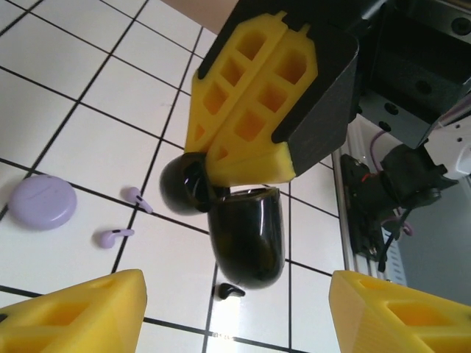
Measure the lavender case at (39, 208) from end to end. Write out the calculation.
Physical span ≈ 4.8 cm
Edge pixels: (30, 228), (56, 176)
Apparent span = √((56 - 30)² + (228 - 176)²) = 58 px
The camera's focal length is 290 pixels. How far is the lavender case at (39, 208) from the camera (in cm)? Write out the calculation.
Depth = focal length × physical span / apparent span = 290 × 4.8 / 58 = 24.0 cm
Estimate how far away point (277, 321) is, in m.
0.320
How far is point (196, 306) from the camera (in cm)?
28.4
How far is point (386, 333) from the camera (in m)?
0.061
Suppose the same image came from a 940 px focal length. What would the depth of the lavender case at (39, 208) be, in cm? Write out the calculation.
Depth = focal length × physical span / apparent span = 940 × 4.8 / 58 = 77.8 cm
